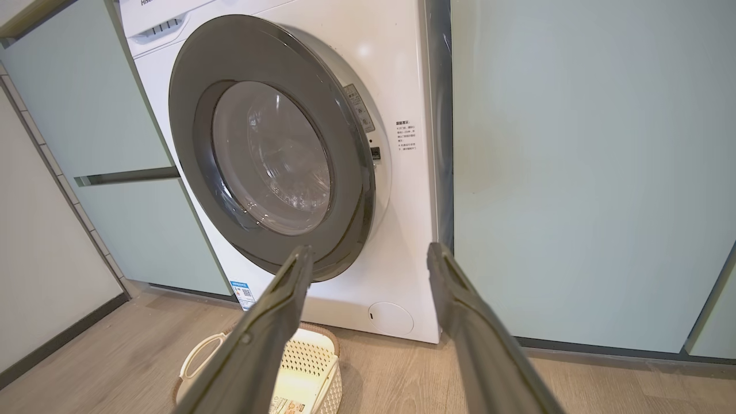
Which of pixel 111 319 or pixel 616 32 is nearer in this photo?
pixel 616 32

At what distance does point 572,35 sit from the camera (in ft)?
1.130

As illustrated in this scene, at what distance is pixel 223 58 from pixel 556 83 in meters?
0.543

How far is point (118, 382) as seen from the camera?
0.735 m

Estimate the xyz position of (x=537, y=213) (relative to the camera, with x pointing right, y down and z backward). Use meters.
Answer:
(0.282, 0.007, -0.457)

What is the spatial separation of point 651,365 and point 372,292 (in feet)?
2.025

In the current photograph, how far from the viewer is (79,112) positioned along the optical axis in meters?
0.714

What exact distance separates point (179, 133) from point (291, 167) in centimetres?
26.2

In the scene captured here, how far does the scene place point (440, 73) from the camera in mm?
416

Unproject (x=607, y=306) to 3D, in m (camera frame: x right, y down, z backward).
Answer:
(0.437, 0.178, -0.492)

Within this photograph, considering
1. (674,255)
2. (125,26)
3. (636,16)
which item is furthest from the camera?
(125,26)

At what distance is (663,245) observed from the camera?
0.420 metres

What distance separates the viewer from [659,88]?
0.340m

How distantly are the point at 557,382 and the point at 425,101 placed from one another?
2.055 feet

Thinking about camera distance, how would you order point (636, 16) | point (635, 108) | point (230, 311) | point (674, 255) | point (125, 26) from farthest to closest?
point (230, 311) > point (125, 26) > point (674, 255) > point (635, 108) > point (636, 16)

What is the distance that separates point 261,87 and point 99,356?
3.313ft

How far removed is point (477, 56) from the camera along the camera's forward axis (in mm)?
386

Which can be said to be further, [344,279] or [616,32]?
[344,279]

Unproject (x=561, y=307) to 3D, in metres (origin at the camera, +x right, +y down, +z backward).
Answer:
(0.369, 0.187, -0.521)

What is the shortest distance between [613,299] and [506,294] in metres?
0.179

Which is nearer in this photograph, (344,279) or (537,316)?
(537,316)

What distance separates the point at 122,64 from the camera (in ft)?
1.928

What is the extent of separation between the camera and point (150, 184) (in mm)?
745
